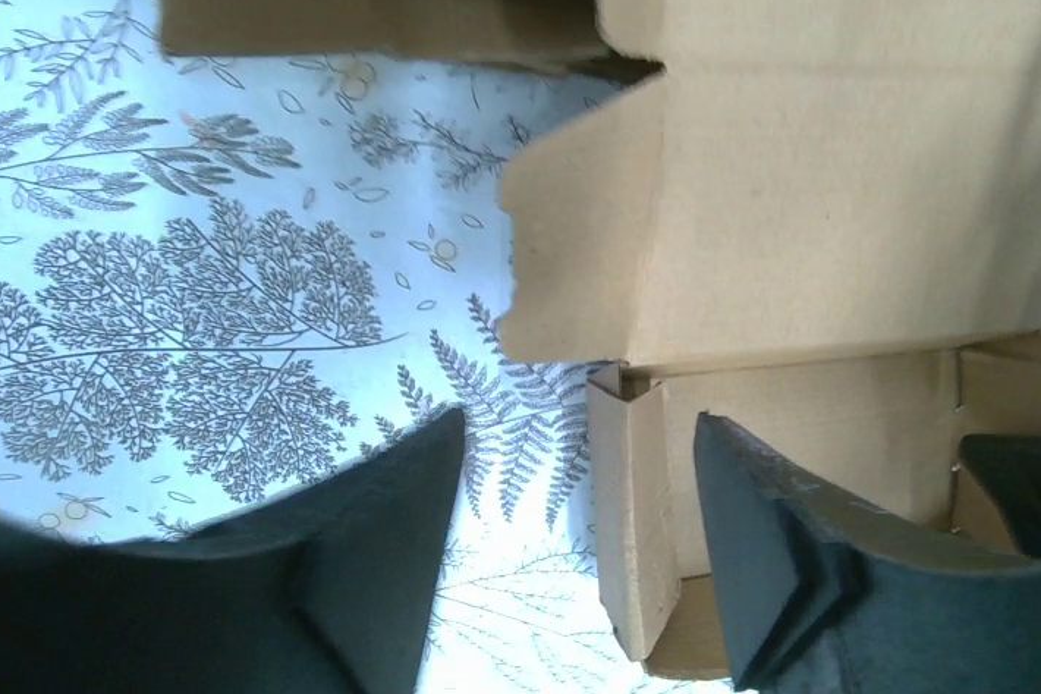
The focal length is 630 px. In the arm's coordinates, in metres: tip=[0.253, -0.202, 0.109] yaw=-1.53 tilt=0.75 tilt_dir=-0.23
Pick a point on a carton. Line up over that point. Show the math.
Carton: pixel (829, 212)
Spot straight below the gripper: (521, 360)
Gap right in the picture ≈ 0.083 m
Gap up in the picture ≈ 0.054 m
Picture right, in the arm's axes = (cos(yaw), sin(yaw)) = (cos(-1.53), sin(-1.53)) = (0.041, -0.999)
Picture up, in the arm's axes = (-sin(yaw), cos(yaw)) = (0.999, 0.041)
Move = gap right * picture right + gap up * picture up = 0.083 * (0.041, -0.999) + 0.054 * (0.999, 0.041) = (0.057, -0.081) m
Target = tip + move = (0.253, -0.202) + (0.057, -0.081) = (0.310, -0.283) m
Length of the move = sqrt(0.057^2 + (-0.081)^2) = 0.099 m
Lined up before the move (within 0.02 m)? 0.099 >= 0.02, so no
